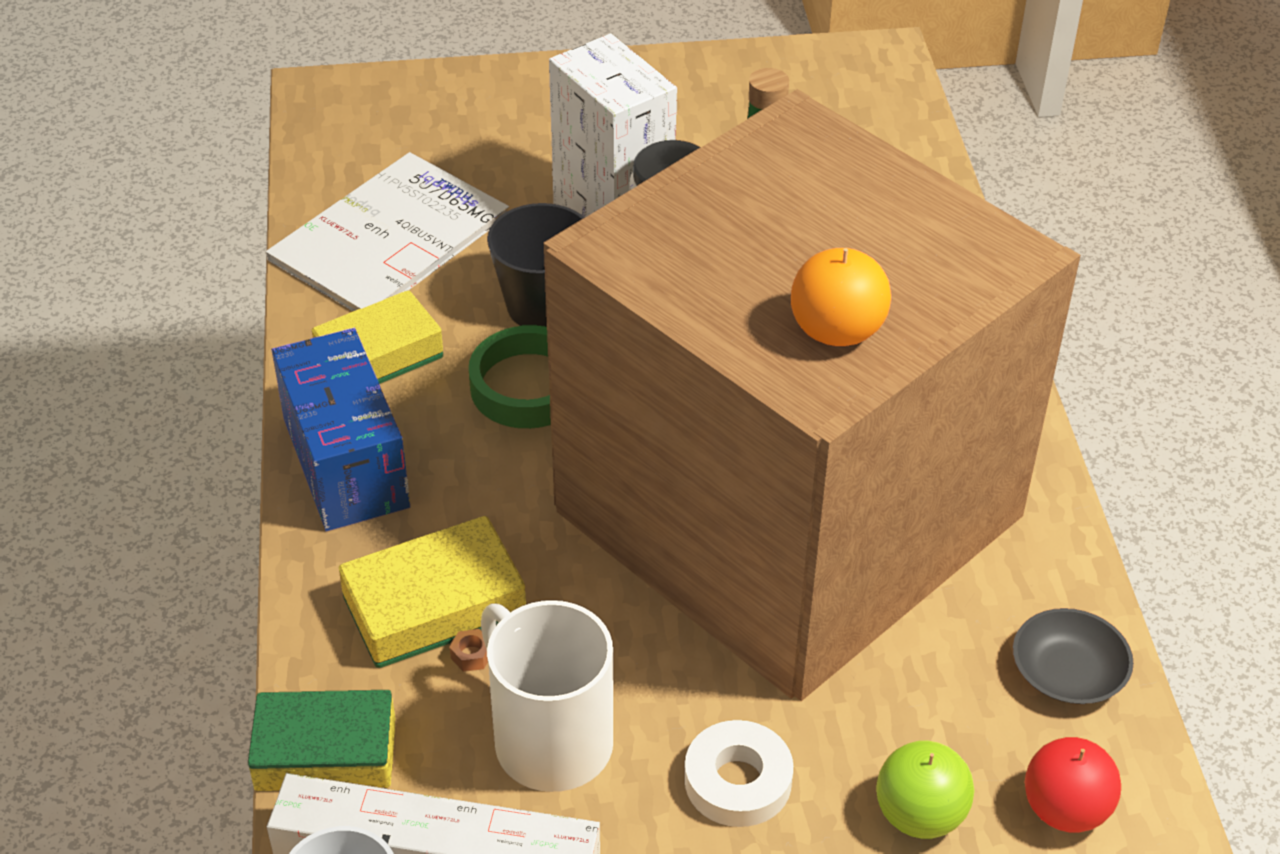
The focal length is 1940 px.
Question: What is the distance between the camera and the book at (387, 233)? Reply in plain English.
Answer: Close to 1.67 m.

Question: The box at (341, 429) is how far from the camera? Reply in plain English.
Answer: Estimated at 1.42 m.

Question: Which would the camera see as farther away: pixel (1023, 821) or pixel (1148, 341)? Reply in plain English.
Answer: I think pixel (1148, 341).

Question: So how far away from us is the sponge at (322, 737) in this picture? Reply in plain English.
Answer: 1.28 m from the camera.

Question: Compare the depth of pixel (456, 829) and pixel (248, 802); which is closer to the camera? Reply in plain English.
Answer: Pixel (456, 829) sits closer.

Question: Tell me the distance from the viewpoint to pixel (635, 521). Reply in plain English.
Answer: Maybe 1.38 m.

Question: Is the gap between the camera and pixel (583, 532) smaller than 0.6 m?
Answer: No

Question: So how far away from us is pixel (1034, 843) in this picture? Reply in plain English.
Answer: Roughly 1.27 m.

